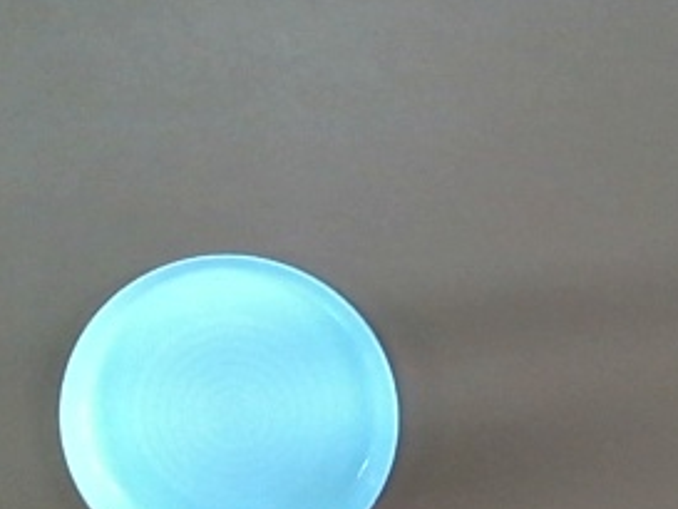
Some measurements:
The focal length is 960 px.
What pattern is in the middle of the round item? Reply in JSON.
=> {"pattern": "concentric rings"}
depth of the blue plate at (227,418)
(Unit: metres)
=> Estimated at 0.544 m.
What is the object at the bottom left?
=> It is a round, light blue plate.
How far into the scene is the surface at (165,150), counting from the camera? (Unit: metres)
=> It's roughly 0.534 m from the lens.
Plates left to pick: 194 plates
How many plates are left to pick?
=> There are 194 plates left to pick.
I want to know how far the surface at (617,105) is from the camera. (Unit: metres)
=> That's 0.535 m.
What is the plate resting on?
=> The plate is on a plain grey-brown surface.
